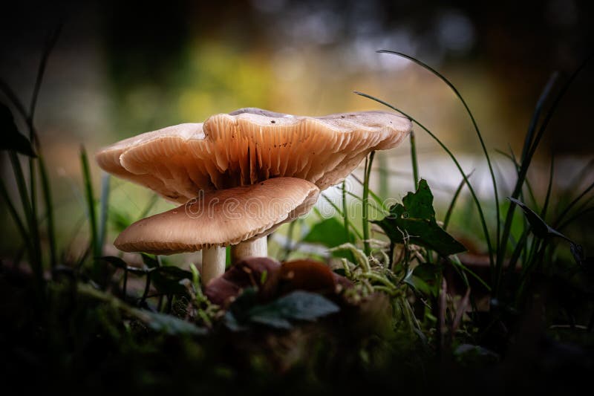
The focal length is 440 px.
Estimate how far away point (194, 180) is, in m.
0.165
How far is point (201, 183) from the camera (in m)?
0.168
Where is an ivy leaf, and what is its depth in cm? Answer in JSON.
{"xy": [419, 224], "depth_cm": 12.9}
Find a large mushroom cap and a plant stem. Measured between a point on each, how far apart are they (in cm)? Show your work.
Large mushroom cap: at (252, 150), depth: about 15.1 cm
Plant stem: at (366, 203), depth: about 15.4 cm
Difference in the image plane: about 4.3 cm
Depth difference = 15.4 - 15.1 = 0.3 cm
Total distance = sqrt(difference in the image plane^2 + depth difference^2) = sqrt(4.3^2 + 0.3^2) = 4.3 cm
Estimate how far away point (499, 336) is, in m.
0.129
